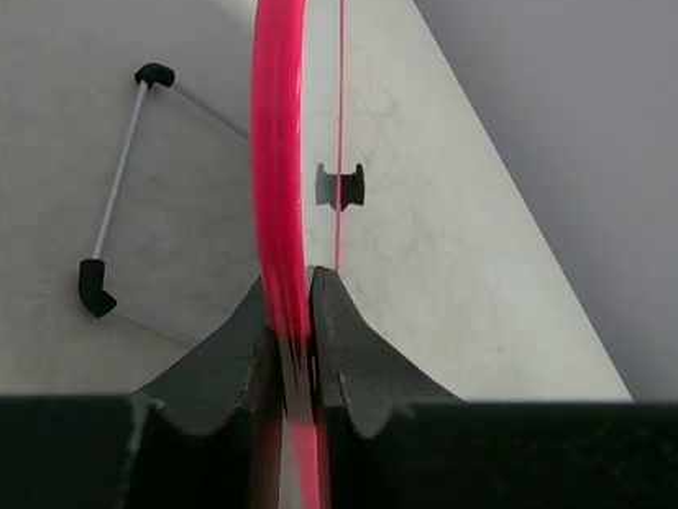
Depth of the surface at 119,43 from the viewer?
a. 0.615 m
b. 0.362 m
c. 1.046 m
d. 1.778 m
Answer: b.
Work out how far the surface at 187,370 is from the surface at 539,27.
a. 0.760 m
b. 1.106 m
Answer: a.
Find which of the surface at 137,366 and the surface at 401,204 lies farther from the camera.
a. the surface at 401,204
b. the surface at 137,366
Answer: a.
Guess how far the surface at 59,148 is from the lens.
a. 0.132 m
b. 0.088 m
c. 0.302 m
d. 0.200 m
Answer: c.
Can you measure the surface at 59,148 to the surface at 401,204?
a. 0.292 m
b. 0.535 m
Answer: a.
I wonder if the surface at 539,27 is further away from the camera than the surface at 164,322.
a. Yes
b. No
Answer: a.
